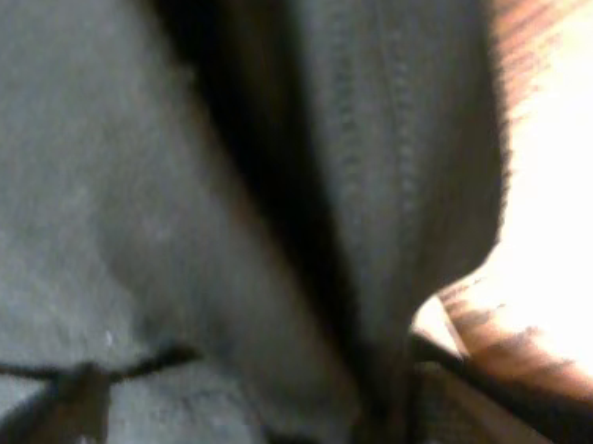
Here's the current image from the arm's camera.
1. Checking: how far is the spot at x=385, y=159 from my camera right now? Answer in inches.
4
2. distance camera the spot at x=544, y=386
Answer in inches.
5
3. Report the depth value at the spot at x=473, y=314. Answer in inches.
5
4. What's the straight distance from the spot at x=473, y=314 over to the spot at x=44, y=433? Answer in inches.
3
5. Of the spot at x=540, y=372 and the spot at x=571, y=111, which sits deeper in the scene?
spot at x=540, y=372
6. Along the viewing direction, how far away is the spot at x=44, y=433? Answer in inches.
3
